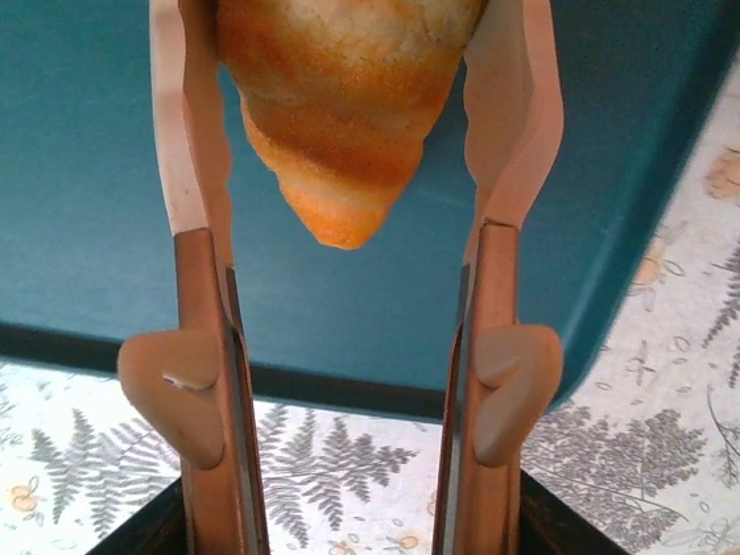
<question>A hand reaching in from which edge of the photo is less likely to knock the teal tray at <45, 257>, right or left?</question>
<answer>Right.</answer>
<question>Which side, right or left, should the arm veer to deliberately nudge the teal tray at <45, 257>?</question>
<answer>Left.</answer>
